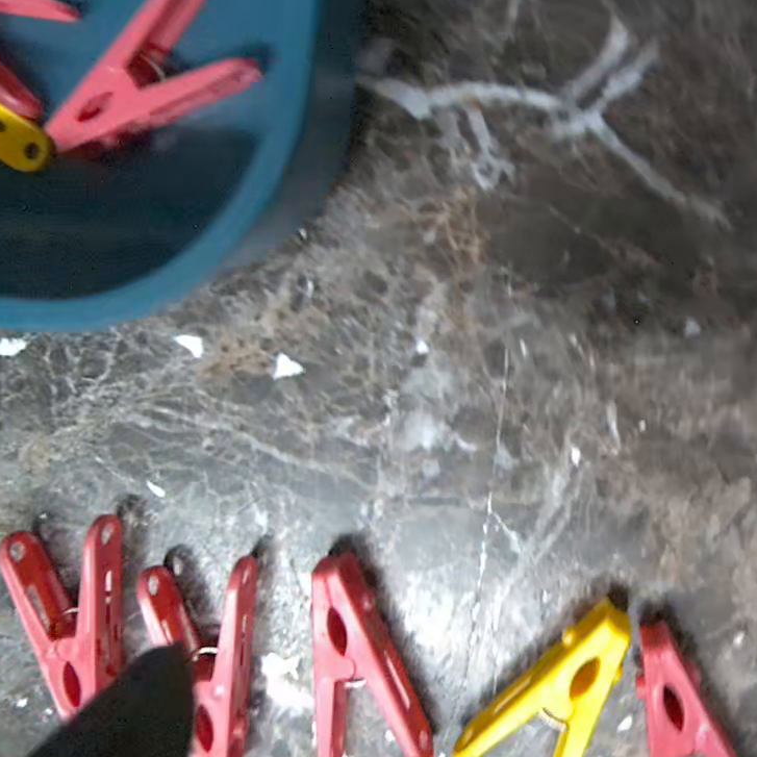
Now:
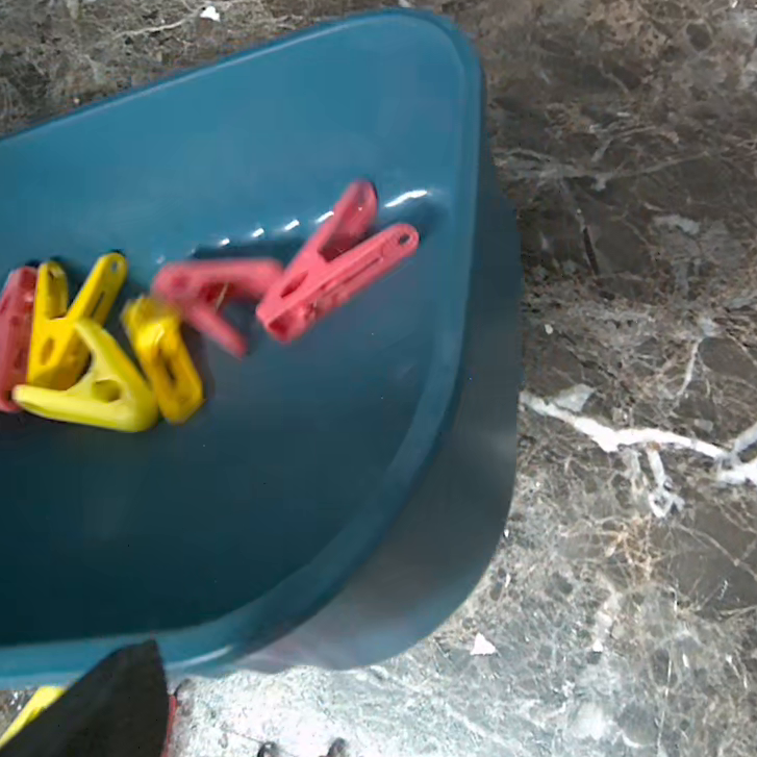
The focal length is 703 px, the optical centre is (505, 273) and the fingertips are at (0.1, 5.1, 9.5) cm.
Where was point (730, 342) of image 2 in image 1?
out of view
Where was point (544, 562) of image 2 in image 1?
[351, 261]
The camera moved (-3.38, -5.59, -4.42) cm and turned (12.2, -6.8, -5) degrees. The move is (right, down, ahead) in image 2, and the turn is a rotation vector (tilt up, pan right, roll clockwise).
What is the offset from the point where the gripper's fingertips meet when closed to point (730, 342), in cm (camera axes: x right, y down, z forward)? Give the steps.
Match in image 1: out of view, so can't triangulate
Estimated depth: about 23.9 cm
Right of the camera: about 7.7 cm
Down from the camera: about 2.2 cm
Offset = (right, down, depth) - fingertips = (7.7, 2.2, 23.9) - (0.1, 5.1, 9.5) = (7.6, -2.9, 14.4) cm
Would the fingertips close on that exact spot? no
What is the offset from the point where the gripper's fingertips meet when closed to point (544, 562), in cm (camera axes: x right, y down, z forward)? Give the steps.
Match in image 1: (351, 261)
Lens distortion: small, but non-square pixels can throw off triangulation
Estimated depth: about 23.8 cm
Right of the camera: about 1.3 cm
Down from the camera: about 9.1 cm
Offset = (right, down, depth) - fingertips = (1.3, 9.1, 23.8) - (0.1, 5.1, 9.5) = (1.2, 4.0, 14.3) cm
Would the fingertips close on that exact spot? no
